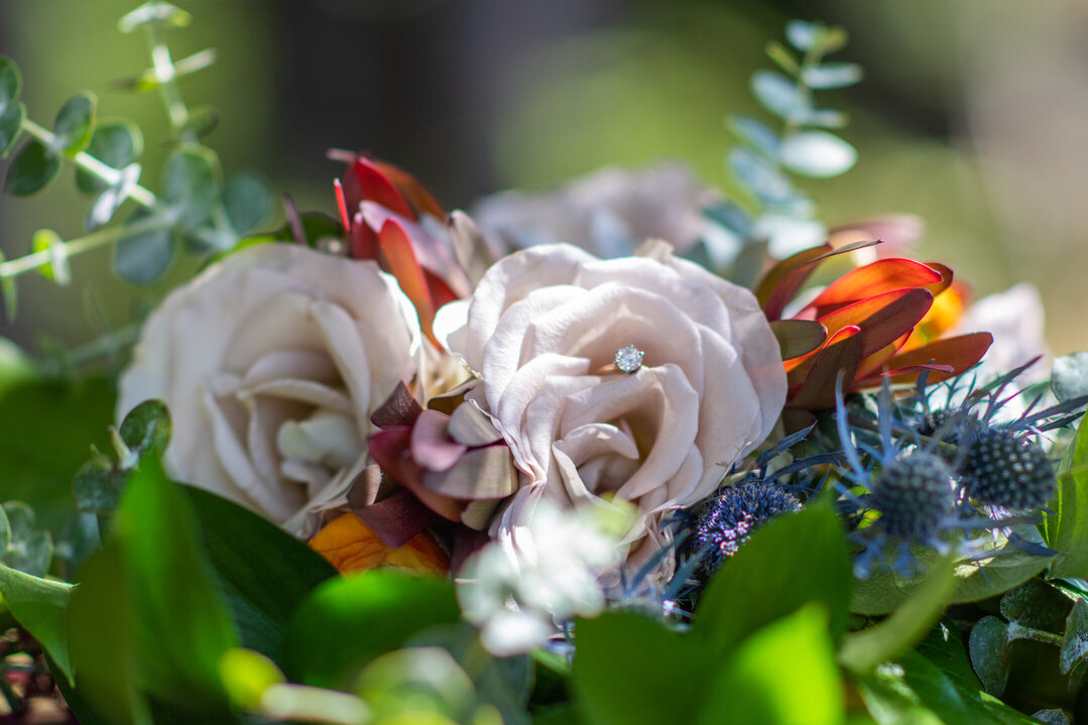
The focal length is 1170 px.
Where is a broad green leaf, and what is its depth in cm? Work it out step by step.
Position in the image: (171, 592)
Edge pixels: (143, 459), (199, 705)
Span in pixels = sqrt((199 - 143)^2 + (705 - 459)^2) = 252 px
Physical span ≈ 4.7 cm
Depth = focal length * physical span / span in pixels = 1170 * 4.7 / 252 = 21.8 cm
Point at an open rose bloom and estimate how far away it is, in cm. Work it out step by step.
Position in the image: (609, 405)
Edge pixels: (449, 338), (775, 419)
Span in pixels = sqrt((775 - 449)^2 + (419 - 338)^2) = 336 px
Physical span ≈ 8.1 cm
Depth = focal length * physical span / span in pixels = 1170 * 8.1 / 336 = 28.2 cm
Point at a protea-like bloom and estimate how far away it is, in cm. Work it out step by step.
Position in the image: (865, 325)
Edge pixels: (766, 315), (988, 334)
Span in pixels = sqrt((988 - 766)^2 + (334 - 315)^2) = 223 px
Physical span ≈ 5.6 cm
Depth = focal length * physical span / span in pixels = 1170 * 5.6 / 223 = 29.4 cm
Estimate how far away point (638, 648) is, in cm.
21.9
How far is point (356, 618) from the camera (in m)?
0.23
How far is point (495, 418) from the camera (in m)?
0.27
